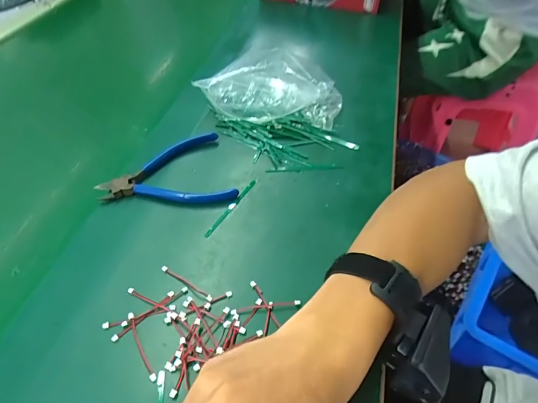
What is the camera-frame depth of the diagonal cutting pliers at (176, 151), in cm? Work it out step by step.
Edges: (94, 187), (215, 141)
Real span across the line of sight ≈ 14.3 cm
Span in the image = √((215 - 94)² + (187 - 141)²) = 129 px
Focal length ≈ 370 px
Distance = focal length · real span / span in the image = 370 · 14.3 / 129 = 41.0 cm
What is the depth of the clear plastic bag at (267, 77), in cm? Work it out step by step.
Edges: (192, 83), (342, 98)
Real span across the line of sight ≈ 19.4 cm
Span in the image = √((342 - 192)² + (98 - 83)²) = 151 px
Distance = focal length · real span / span in the image = 370 · 19.4 / 151 = 47.5 cm
